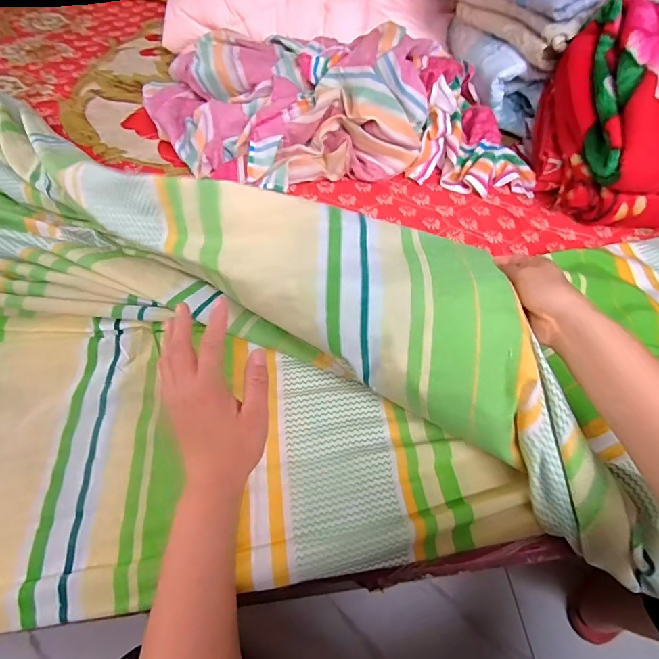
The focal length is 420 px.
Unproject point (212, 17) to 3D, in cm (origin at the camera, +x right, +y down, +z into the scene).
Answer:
(-23.9, -63.3, 85.6)

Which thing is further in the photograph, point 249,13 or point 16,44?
point 16,44

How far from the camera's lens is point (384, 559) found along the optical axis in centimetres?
42.2

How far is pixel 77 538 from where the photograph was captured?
1.331 ft

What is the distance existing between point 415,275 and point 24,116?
67.8 centimetres

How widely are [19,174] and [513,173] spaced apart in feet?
2.577

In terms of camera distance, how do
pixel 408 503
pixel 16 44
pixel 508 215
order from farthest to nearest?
pixel 16 44 > pixel 508 215 > pixel 408 503

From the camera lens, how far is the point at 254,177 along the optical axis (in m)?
0.688

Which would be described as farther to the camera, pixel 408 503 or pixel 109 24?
pixel 109 24

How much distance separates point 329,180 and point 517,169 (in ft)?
1.116

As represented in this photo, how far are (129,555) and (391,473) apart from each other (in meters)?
0.269

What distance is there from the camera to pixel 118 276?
0.535m

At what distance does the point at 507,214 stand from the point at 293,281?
1.631 feet

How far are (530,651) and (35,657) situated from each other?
813 mm

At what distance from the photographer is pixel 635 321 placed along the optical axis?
0.584 m

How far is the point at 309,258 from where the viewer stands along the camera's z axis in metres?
0.396

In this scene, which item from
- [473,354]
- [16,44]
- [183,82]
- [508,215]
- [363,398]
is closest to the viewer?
[473,354]

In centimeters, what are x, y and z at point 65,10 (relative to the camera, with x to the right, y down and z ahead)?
(-66.2, -79.9, 105.4)

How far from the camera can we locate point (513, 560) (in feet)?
1.943

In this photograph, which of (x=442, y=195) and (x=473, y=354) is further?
(x=442, y=195)

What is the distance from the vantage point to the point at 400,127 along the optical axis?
67.6cm

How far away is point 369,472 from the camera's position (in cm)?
45.8

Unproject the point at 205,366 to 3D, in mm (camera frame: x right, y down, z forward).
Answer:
(-105, 31, 357)
